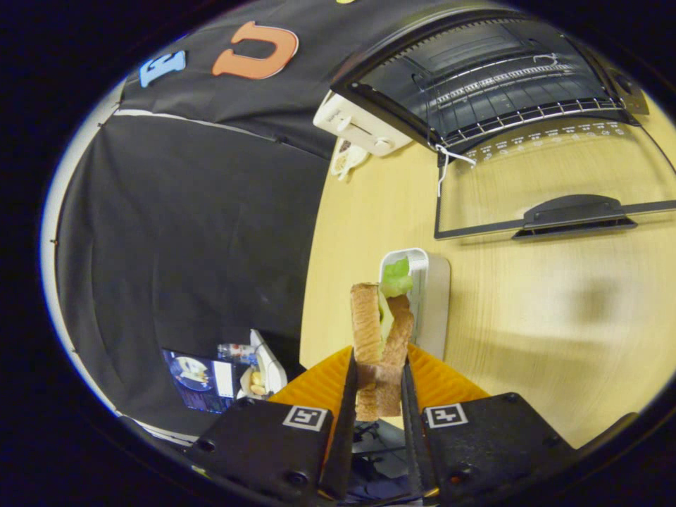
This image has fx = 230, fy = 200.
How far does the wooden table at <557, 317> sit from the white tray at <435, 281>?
12.2 centimeters

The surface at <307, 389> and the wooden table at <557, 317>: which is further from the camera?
The wooden table at <557, 317>

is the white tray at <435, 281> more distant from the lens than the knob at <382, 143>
Nope

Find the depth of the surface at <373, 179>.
40.2 centimeters

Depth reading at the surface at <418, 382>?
8.7 centimeters

